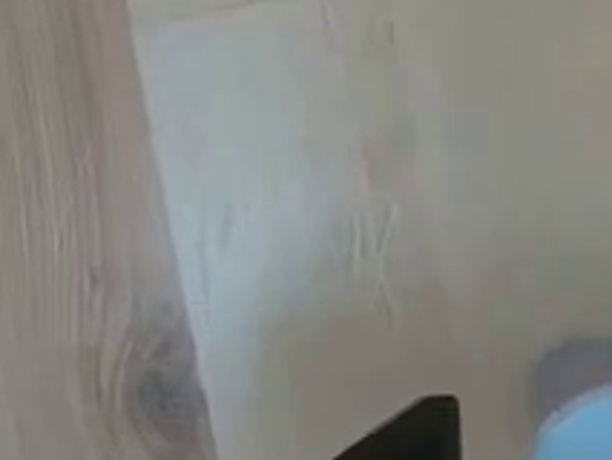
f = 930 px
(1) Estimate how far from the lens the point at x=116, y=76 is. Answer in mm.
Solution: 174mm
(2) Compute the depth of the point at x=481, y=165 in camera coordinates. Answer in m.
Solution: 0.160m
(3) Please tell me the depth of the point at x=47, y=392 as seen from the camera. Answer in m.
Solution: 0.176m
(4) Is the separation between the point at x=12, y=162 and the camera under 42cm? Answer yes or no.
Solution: yes
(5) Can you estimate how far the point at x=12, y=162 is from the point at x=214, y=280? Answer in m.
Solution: 0.040m
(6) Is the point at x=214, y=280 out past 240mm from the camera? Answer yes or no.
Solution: no
